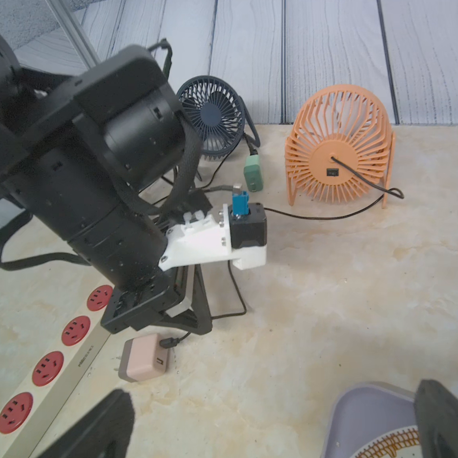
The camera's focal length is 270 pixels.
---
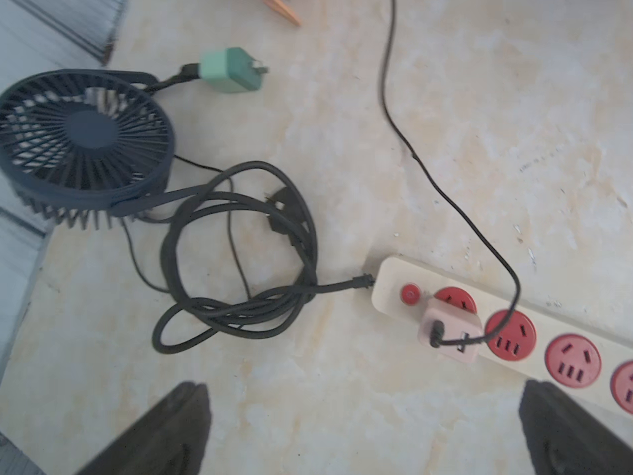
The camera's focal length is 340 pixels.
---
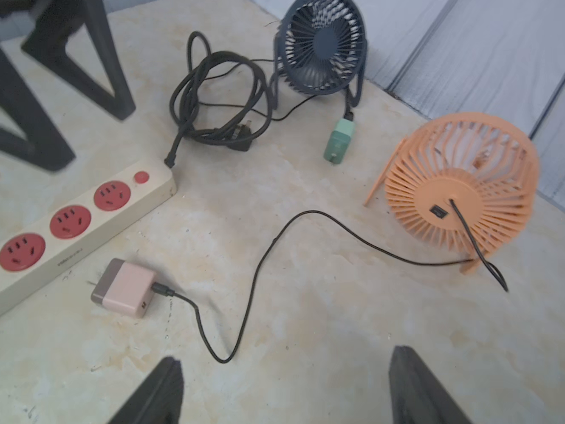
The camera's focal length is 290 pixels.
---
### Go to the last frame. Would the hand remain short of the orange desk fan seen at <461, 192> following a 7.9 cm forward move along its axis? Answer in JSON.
{"answer": true}

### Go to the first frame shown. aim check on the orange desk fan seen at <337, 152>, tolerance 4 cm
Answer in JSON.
{"answer": false}

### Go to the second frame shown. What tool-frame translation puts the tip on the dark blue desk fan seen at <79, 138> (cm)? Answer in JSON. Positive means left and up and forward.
{"left_cm": 23.0, "up_cm": 0.3, "forward_cm": 21.1}

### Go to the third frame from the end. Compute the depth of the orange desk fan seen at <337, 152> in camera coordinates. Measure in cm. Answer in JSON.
{"answer_cm": 31.8}

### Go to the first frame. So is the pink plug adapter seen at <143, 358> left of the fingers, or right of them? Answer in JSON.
{"answer": "left"}

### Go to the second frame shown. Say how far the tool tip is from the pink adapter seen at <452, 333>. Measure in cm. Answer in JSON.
{"answer_cm": 15.1}

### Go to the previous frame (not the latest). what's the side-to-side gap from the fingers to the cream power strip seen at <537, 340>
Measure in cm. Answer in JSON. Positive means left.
{"left_cm": -13.5}

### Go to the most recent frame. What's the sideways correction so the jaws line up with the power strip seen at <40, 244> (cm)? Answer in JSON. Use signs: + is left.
{"left_cm": 22.2}

